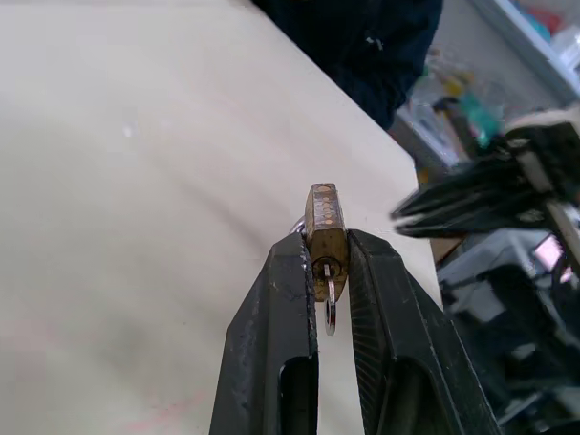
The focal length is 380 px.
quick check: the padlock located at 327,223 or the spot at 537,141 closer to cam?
padlock located at 327,223
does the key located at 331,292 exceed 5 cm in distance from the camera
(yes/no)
yes
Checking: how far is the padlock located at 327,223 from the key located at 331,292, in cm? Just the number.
1.8
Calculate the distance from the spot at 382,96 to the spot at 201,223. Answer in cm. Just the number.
69.3
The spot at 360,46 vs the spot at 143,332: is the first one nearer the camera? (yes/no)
no
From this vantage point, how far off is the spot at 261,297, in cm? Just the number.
7.1
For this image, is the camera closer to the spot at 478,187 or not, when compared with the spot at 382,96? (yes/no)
yes
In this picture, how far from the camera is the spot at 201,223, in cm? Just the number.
19.7
